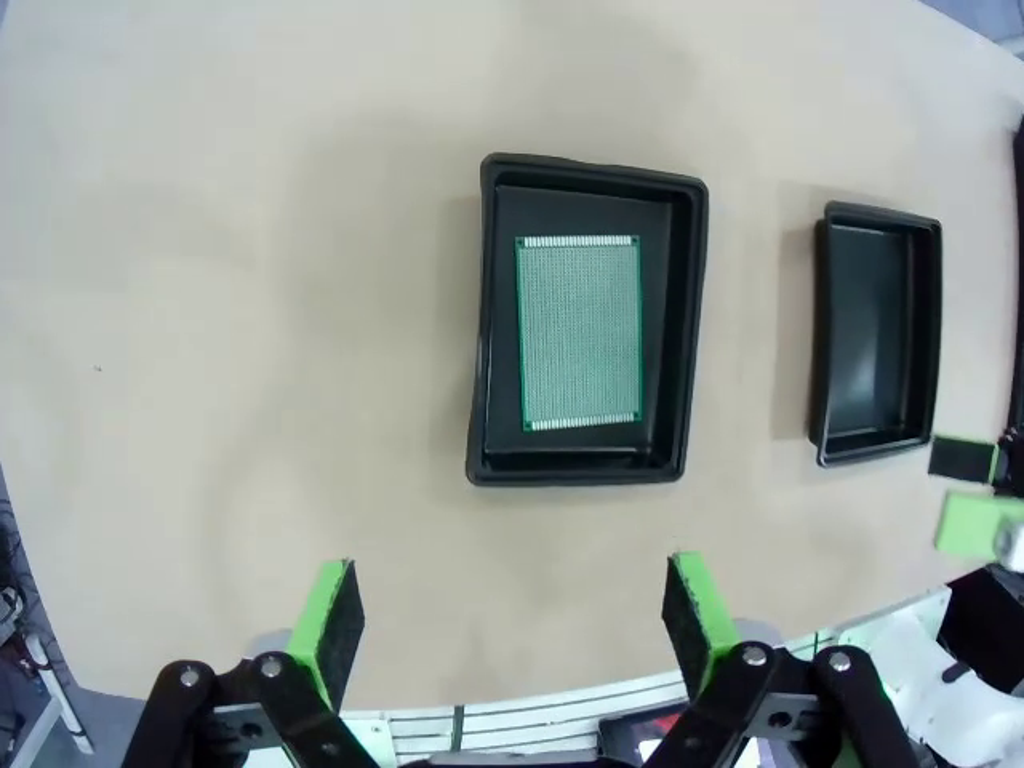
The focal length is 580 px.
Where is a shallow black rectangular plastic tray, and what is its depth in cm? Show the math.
Location: (535, 196)
Edge pixels: (579, 484), (596, 165)
Size in pixels = √((596 - 579)² + (484 - 165)²) = 319 px
True size ≈ 19.0 cm
Depth = focal length · true size / size in pixels = 580 · 19.0 / 319 = 34.5 cm
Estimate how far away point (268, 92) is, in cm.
29.5
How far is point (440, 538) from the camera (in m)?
0.371
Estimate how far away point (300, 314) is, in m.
0.327
